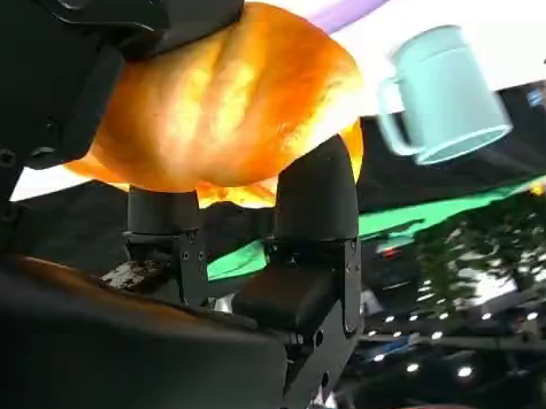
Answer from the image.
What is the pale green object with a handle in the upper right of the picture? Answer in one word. Mug
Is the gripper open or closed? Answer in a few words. Open, fingers apart
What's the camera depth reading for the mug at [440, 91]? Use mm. 349 mm
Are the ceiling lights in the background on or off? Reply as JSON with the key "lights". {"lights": "on"}
